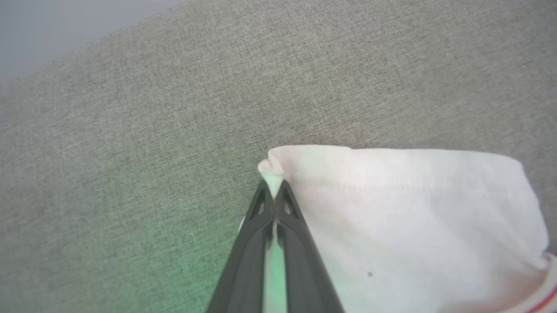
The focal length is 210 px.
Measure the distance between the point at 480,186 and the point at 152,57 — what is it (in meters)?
0.20

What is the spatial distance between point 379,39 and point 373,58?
0.01 m

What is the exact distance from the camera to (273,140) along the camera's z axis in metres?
0.12

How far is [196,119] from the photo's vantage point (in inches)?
5.01

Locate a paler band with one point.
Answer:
[43, 31]

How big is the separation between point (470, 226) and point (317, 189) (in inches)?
3.31

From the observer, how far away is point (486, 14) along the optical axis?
13.8 cm

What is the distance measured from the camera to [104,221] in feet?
0.40

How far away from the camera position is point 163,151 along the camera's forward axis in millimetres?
125

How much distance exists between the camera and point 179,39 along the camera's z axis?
0.14 metres

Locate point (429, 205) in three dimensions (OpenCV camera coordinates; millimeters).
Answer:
(82, 29, 114)

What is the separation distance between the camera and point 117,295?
0.380 feet

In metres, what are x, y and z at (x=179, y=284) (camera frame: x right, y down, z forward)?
(-0.053, 0.073, 0.116)

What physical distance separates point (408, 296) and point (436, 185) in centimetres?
6.0

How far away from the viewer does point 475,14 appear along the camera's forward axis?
13.8 centimetres
